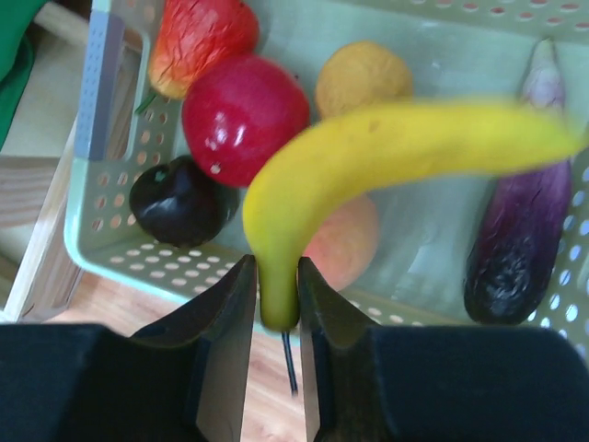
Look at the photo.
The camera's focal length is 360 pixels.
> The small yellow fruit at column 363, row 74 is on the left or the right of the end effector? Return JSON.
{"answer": "right"}
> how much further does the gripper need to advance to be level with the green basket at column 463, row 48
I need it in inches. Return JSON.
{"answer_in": 5.8}
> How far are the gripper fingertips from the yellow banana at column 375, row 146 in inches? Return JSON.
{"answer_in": 2.4}
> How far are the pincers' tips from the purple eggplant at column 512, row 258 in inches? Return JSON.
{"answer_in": 5.4}
